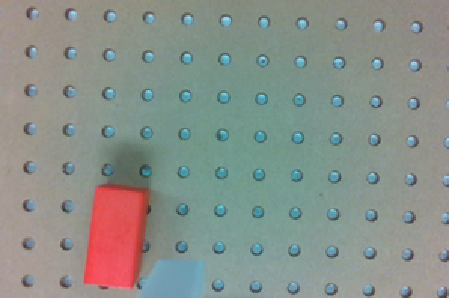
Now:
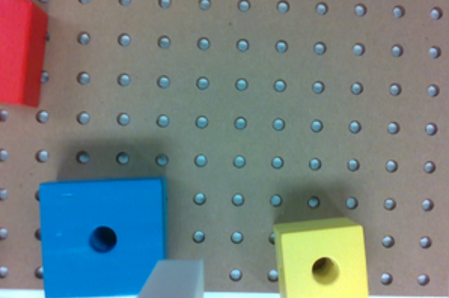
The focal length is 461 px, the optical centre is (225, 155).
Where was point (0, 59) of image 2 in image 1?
[113, 247]
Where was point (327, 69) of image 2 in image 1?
[416, 239]
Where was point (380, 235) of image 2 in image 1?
out of view
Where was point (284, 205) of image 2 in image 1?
out of view
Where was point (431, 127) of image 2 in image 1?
out of view
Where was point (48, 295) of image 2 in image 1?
out of view
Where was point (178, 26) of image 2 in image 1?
[271, 197]
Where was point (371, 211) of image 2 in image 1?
out of view
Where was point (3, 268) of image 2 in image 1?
out of view
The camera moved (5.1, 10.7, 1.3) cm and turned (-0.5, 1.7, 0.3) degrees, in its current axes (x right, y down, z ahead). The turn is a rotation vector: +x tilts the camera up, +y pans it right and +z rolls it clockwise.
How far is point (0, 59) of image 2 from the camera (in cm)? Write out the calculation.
In image 1: (113, 247)
Lens distortion: small
With the camera's turn undone = (113, 247) rotated by (0.5, -1.7, -0.3) degrees = (99, 244)
Disparity in y = 244 - 59 = 185 px
Pixels from centre = 244 - 155 = 89 px
Depth = (focal length · move down - pixels from centre · move ahead) / disparity = (461 · 10.7 - 89 · 1.3) / 185 = (4932.7 - 115.7) / 185 = 4817 / 185 = 26.0 cm
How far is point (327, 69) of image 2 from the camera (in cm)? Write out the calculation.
In image 1: (416, 239)
Lens distortion: small
With the camera's turn undone = (416, 239) rotated by (0.5, -1.7, -0.3) degrees = (400, 233)
Disparity in y = 233 - 69 = 164 px
Pixels from centre = 233 - 155 = 78 px
Depth = (focal length · move down - pixels from centre · move ahead) / disparity = (461 · 10.7 - 78 · 1.3) / 164 = (4932.7 - 101.4) / 164 = 4831.3 / 164 = 29.5 cm
